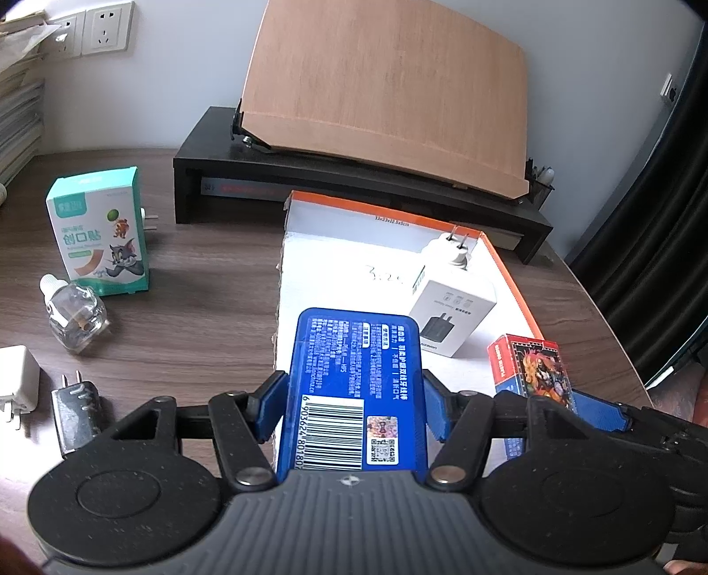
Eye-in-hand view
| distance from camera to pixel (186, 370) (cm) | 21 |
| pixel (559, 282) z distance from camera (cm) | 47 |
| d(pixel (559, 282), pixel (455, 553)) (cm) | 55 |
| distant one of pixel (354, 253), pixel (394, 336) | pixel (354, 253) |
